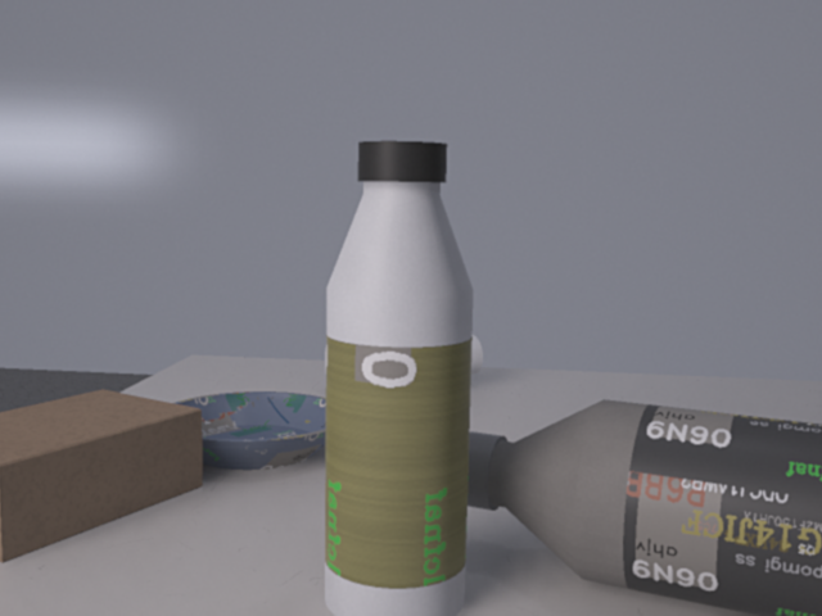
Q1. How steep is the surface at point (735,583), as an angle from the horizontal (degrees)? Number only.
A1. 66

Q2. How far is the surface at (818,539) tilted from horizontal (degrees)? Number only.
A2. 80

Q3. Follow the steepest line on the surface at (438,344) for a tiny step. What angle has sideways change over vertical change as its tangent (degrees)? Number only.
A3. 2

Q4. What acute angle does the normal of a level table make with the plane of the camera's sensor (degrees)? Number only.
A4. 8

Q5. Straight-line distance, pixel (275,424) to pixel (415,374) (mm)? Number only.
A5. 261

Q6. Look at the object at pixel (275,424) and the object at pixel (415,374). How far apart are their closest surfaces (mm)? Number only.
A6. 112

